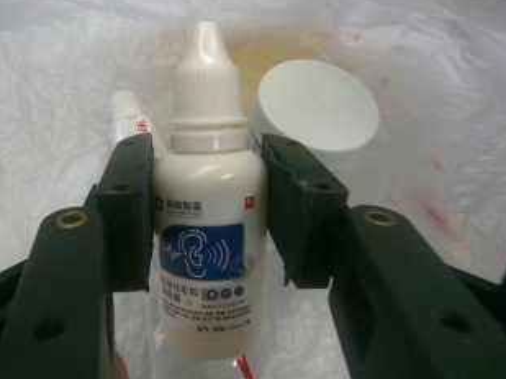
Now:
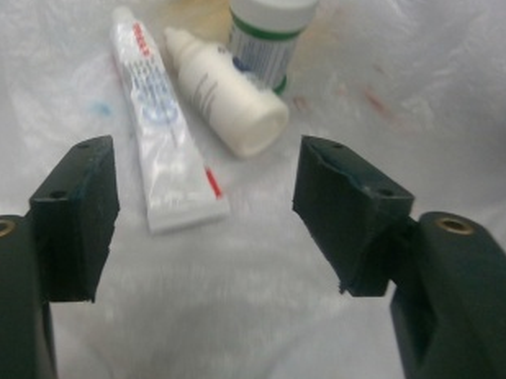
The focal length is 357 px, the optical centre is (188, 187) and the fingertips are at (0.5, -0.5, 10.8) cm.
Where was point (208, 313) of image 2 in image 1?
out of view
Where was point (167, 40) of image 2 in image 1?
[177, 142]
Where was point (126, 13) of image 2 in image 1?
[130, 106]
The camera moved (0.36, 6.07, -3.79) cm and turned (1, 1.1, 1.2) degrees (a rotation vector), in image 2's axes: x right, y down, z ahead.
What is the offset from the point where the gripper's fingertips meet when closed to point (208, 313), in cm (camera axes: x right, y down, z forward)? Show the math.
In image 1: out of view, so can't triangulate
Depth by eye ≈ 13.0 cm
Right of the camera = (x - centre x) * depth / focal length = (208 - 188) * 13.0 / 357 = 0.7 cm
Down from the camera = (y - centre y) * depth / focal length = (313 - 187) * 13.0 / 357 = 4.6 cm
From the fingertips = (right, down, depth) - fingertips = (0.7, 4.6, 13.0) - (0.5, -0.5, 10.8) = (0.2, 5.1, 2.2) cm
Between the fingers? no
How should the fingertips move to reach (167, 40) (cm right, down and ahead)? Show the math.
In image 1: (177, 142)
Lens distortion: small
With the camera's turn undone = (177, 142) rotated by (-1, -1.1, -1.2) degrees = (169, 149)
Parallax in y = 149 - 40 = 109 px
Pixels from centre = 149 - 187 = -38 px
Depth = (focal length * move down - pixels from centre * move ahead) / parallax = (357 * 6.07 - (-38) * (-3.79)) / 109 = (2166.99 - 144.02) / 109 = 2022.97 / 109 = 18.6 cm
Right of the camera = (x - centre x) * depth / focal length = (167 - 188) * 18.6 / 357 = -1.1 cm
Down from the camera = (y - centre y) * depth / focal length = (40 - 187) * 18.6 / 357 = -7.7 cm
From the fingertips = (right, down, depth) - fingertips = (-1.1, -7.7, 18.6) - (0.5, -0.5, 10.8) = (-1.6, -7.2, 7.8) cm
Between the fingers? no
